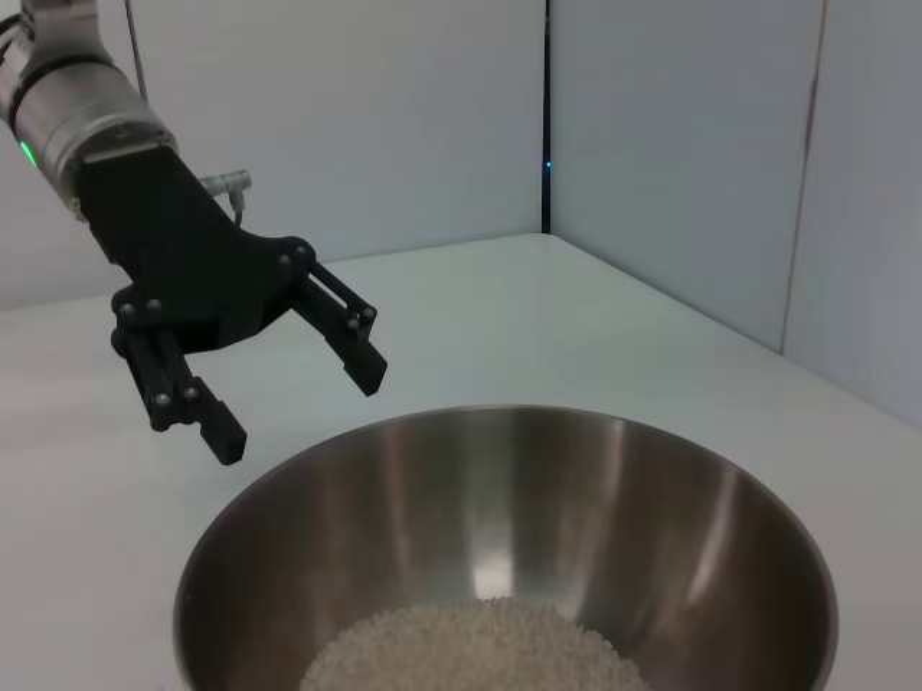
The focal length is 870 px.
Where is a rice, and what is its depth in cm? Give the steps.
Location: (476, 649)
Edge pixels: (330, 643), (610, 643)
Size in the image = 610 - 330 = 280 px
Physical size ≈ 12.1 cm
Distance from the camera = focal length × physical size / size in the image = 870 × 12.1 / 280 = 37.6 cm
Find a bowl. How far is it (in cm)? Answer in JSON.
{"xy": [576, 491], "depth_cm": 40.4}
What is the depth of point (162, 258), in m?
0.362
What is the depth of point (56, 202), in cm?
78.6
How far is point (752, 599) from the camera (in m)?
0.332
